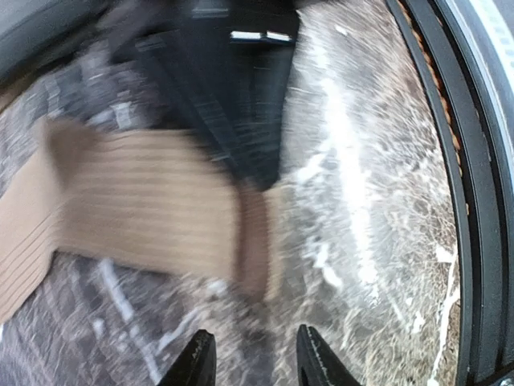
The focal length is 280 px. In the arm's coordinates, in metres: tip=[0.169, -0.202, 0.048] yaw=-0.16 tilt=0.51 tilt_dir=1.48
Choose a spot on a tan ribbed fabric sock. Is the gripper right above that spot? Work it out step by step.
Tan ribbed fabric sock: pixel (140, 199)
Where the gripper would land: (259, 308)
Offset right in the image ≈ -0.062 m
Offset up in the image ≈ 0.057 m
Image right, in the arm's axes = (cos(yaw), sin(yaw)) = (cos(-0.16), sin(-0.16)) = (0.987, -0.159)
Image up, in the arm's axes = (-sin(yaw), cos(yaw)) = (0.159, 0.987)
Move = offset right · image right + offset up · image up = -0.062 · (0.987, -0.159) + 0.057 · (0.159, 0.987) = (-0.052, 0.066) m
New position = tip + move = (0.169, -0.202) + (-0.052, 0.066) = (0.117, -0.136) m
Distance to move = √((-0.052)² + 0.066²) = 0.084 m
Lined up (within 0.02 m)? 0.084 ≥ 0.02, so no
